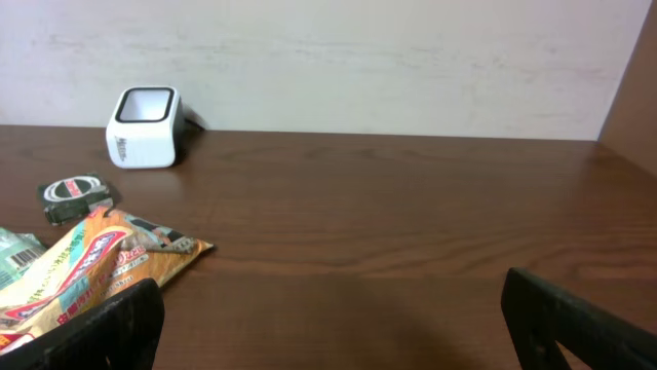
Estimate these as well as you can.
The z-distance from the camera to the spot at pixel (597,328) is 6.2 cm.
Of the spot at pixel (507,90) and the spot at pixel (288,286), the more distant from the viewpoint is the spot at pixel (507,90).
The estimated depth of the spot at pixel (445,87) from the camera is 55.7 cm.
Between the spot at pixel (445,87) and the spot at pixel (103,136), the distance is 58.5 cm.
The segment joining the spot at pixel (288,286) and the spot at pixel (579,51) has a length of 58.0 cm.
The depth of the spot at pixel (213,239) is 35.2 cm.
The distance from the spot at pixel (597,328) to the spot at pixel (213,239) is 33.8 cm.
